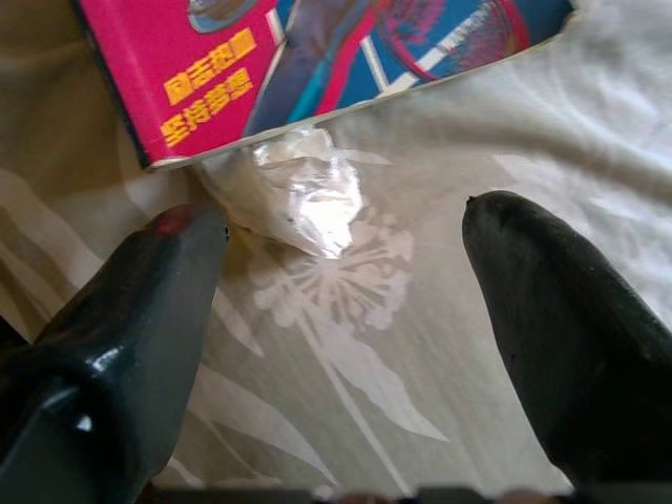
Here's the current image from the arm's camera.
(1) Which would the camera see as farther away: the surface at (410,216) or the surface at (287,72)?
Solution: surface at (410,216)
(2) Please report the distance between the lens and the surface at (653,231). Give it in inches.
Solution: 6.8
(3) What is the distance between the camera and the surface at (281,418) in inches?
Solution: 5.9
(4) I'd like the distance from the camera to the surface at (245,111). Give it in inches.
Solution: 4.6
(5) please estimate depth for the surface at (533,116)
Give it in inches.
Solution: 6.0
(6) Please tell me the depth of the surface at (584,202) as seen from the camera. Give it in inches.
Solution: 6.4
(7) Now find how far the surface at (245,111) is from the surface at (584,202). Give it in inches.
Solution: 5.2
(8) How far is the surface at (281,418) away from the surface at (287,72) in inches?
Solution: 4.5
